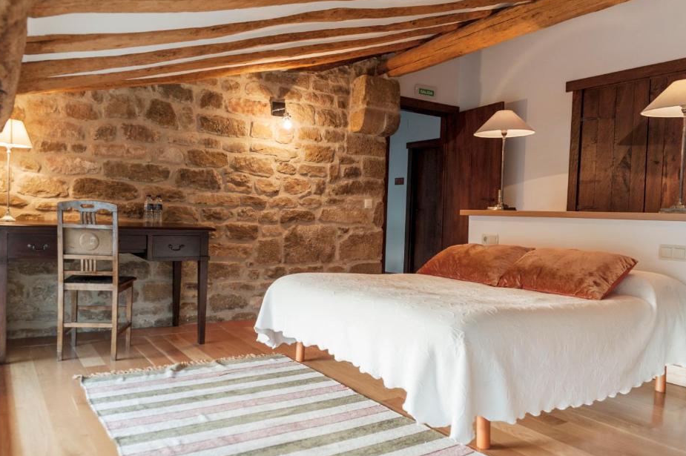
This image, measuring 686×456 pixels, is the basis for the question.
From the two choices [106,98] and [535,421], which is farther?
[106,98]

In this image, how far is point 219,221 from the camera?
4371 millimetres

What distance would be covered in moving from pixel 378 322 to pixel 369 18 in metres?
1.98

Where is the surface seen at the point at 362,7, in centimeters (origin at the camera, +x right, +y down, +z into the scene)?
(11, -132, 309)

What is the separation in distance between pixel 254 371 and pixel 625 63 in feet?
12.9

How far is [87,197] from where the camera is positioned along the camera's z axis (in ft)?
12.5

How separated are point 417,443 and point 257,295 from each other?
274 cm

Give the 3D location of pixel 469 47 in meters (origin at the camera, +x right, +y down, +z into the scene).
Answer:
(1.04, -1.48, 4.26)

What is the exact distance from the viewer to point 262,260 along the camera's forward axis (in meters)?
4.62

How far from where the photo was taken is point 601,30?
4.61m

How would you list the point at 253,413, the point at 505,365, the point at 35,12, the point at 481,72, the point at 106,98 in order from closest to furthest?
the point at 35,12, the point at 505,365, the point at 253,413, the point at 106,98, the point at 481,72

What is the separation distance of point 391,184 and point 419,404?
6.36 m

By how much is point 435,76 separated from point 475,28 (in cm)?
159

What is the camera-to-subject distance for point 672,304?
2.70 m

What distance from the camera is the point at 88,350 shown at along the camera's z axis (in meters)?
3.36

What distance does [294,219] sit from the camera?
481cm

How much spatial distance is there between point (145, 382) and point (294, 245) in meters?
2.25

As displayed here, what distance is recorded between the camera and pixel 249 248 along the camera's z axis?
4.55 meters

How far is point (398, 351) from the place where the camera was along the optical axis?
208cm

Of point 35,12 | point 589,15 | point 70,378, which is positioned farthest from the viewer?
point 589,15

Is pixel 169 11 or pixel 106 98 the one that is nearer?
pixel 169 11

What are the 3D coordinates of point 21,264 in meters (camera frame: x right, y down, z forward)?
(-2.24, 0.25, 3.58)

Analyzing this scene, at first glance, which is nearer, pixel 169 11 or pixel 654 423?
pixel 169 11
